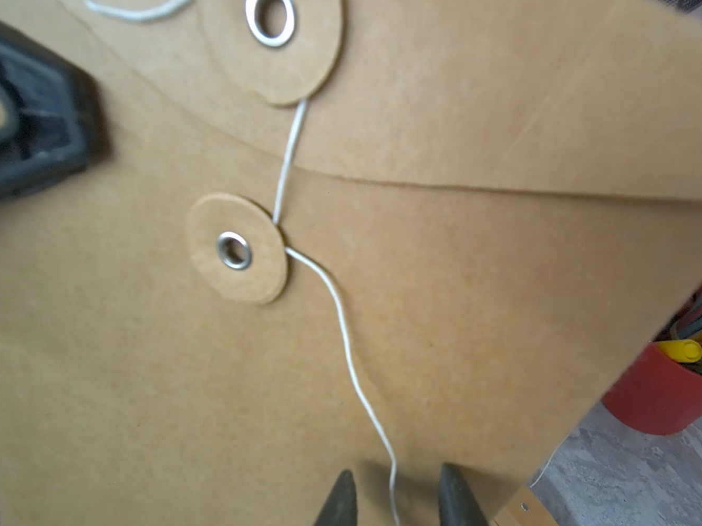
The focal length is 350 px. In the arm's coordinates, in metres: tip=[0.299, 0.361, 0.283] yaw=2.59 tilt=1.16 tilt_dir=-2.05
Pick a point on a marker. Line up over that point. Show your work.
Marker: pixel (683, 350)
Where the gripper would land: (404, 489)
Offset right in the picture: about 0.176 m
Offset up in the picture: about 0.106 m
Picture right, in the arm's axes = (cos(yaw), sin(yaw)) = (cos(2.59), sin(2.59)) = (-0.852, 0.524)
Picture up, in the arm's axes = (-sin(yaw), cos(yaw)) = (-0.524, -0.852)
Move = offset right * picture right + offset up * picture up = 0.176 * (-0.852, 0.524) + 0.106 * (-0.524, -0.852) = (-0.205, 0.002) m
Goal = tip + move = (0.299, 0.361) + (-0.205, 0.002) = (0.094, 0.363) m
Length of the move = sqrt((-0.205)^2 + 0.002^2) = 0.205 m
Already lined up (within 0.02 m)? 0.205 >= 0.02, so no
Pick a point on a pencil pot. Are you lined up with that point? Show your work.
Pencil pot: pixel (659, 399)
Where the gripper would land: (404, 489)
Offset right in the picture: about 0.184 m
Offset up in the picture: about 0.100 m
Picture right, in the arm's axes = (cos(yaw), sin(yaw)) = (cos(2.59), sin(2.59)) = (-0.852, 0.524)
Picture up, in the arm's axes = (-sin(yaw), cos(yaw)) = (-0.524, -0.852)
Move = offset right * picture right + offset up * picture up = 0.184 * (-0.852, 0.524) + 0.100 * (-0.524, -0.852) = (-0.209, 0.011) m
Goal = tip + move = (0.299, 0.361) + (-0.209, 0.011) = (0.090, 0.372) m
Length of the move = sqrt((-0.209)^2 + 0.011^2) = 0.209 m
Lined up (within 0.02 m)? 0.209 >= 0.02, so no
